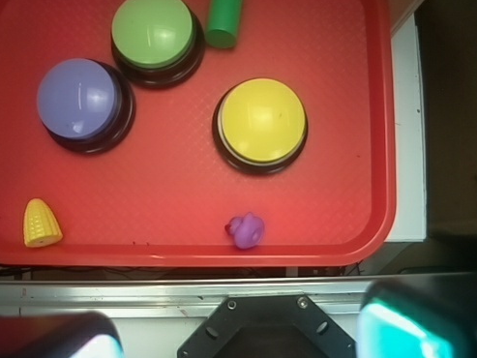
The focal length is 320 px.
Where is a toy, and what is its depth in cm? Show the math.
Location: (247, 229)
Edge pixels: (232, 238), (263, 222)
Span in the image = sqrt((263 - 232)^2 + (238 - 222)^2) = 35 px
Actual span: about 3.0 cm
Depth = focal length * actual span / span in the image = 320 * 3.0 / 35 = 27.4 cm
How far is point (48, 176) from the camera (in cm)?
28.9
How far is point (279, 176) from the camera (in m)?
0.291
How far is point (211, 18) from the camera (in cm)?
27.5
